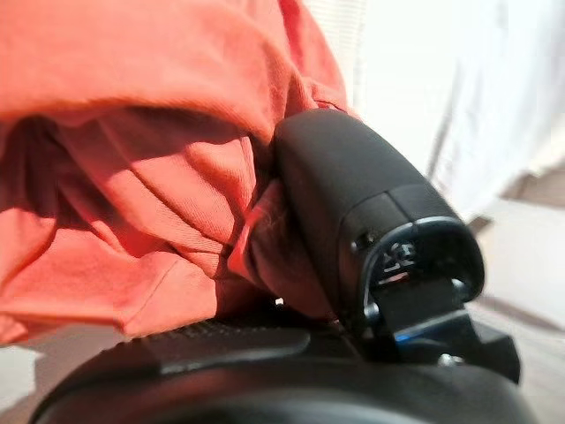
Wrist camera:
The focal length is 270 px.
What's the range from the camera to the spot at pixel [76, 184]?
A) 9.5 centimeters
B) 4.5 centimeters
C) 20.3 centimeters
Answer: A
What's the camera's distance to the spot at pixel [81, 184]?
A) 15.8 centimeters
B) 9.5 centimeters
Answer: B
